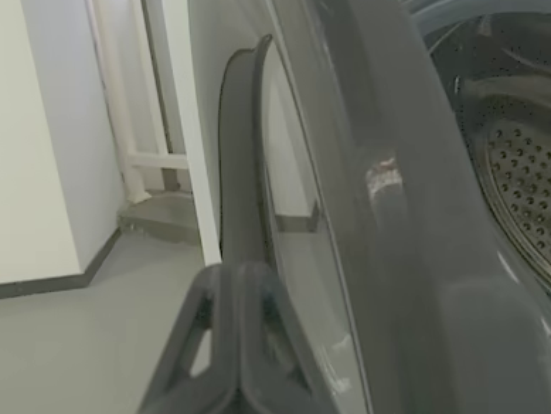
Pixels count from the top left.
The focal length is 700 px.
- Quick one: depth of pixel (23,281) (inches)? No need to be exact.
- 68in or so.
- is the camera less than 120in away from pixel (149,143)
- yes
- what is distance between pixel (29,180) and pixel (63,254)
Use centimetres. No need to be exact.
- Estimated: 20cm.
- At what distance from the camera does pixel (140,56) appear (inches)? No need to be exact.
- Estimated at 71in.
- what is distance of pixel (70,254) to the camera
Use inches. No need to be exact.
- It's 67in away.
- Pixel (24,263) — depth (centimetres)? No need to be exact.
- About 171cm.
